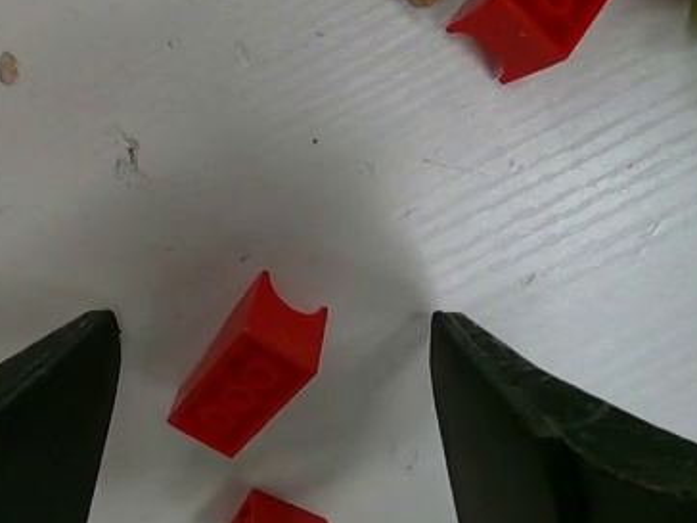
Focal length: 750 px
Using depth, how far is point (115, 77) from the long red brick seen at (246, 363)?
A. 3.6 inches B. 2.3 inches
Answer: B
Using depth, how far is point (259, 14) from point (427, 320)?
A. 6.4 inches B. 4.2 inches C. 9.7 inches D. 2.8 inches
Answer: D
Using depth, how far is point (590, 334) from point (472, 202)?
A. 0.8 inches B. 3.2 inches C. 0.4 inches D. 1.6 inches
Answer: D
Using depth, how far is point (217, 171) from point (278, 483)?
A. 2.8 inches B. 5.2 inches
Answer: A
What's the z-distance of the long red brick seen at (246, 363) from the camera?
A. 2.5 inches B. 5.4 inches
Answer: B
Quick one: point (115, 77) or point (590, 334), which is farther out from the camera?
A. point (590, 334) B. point (115, 77)
Answer: A
If I'm looking through this camera, how far away is point (278, 483)?
A. 30.3 inches B. 6.5 inches C. 18.1 inches D. 10.9 inches
Answer: B
Which one's nearer, point (259, 14) or point (427, 320)?
A. point (427, 320) B. point (259, 14)
Answer: B
